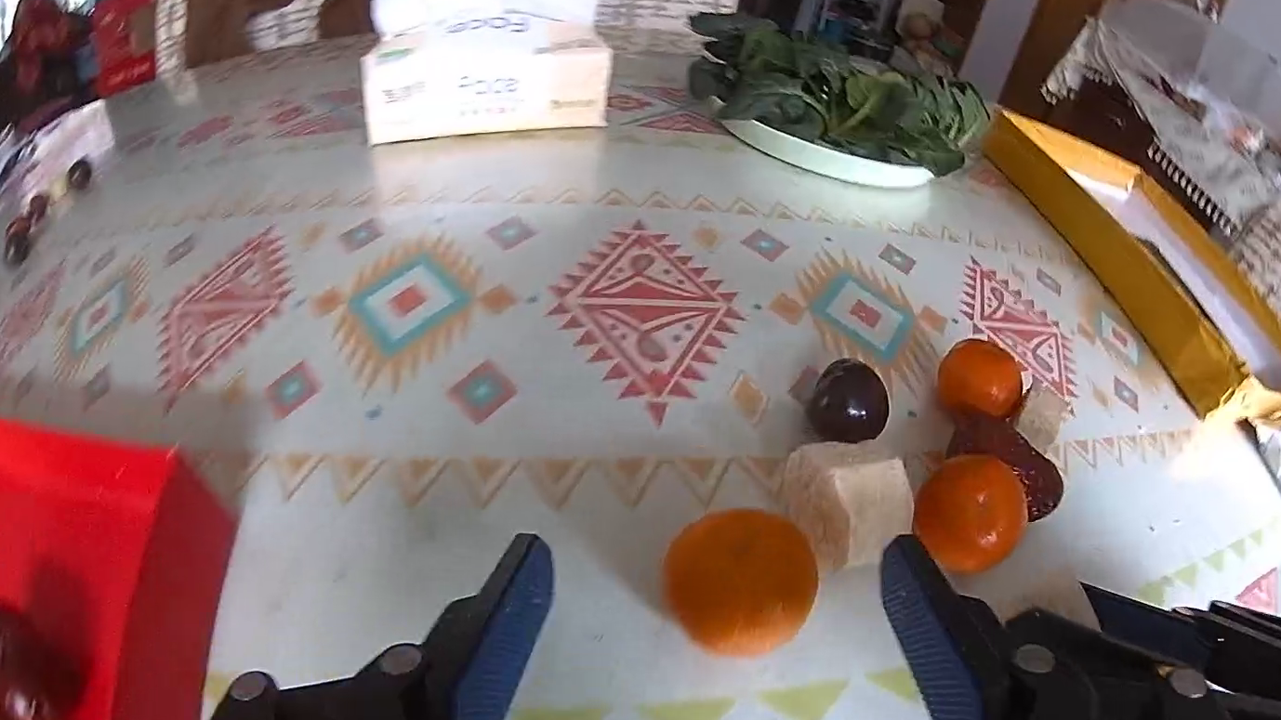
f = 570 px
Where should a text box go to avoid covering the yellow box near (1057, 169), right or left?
left
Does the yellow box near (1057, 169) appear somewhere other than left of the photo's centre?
yes
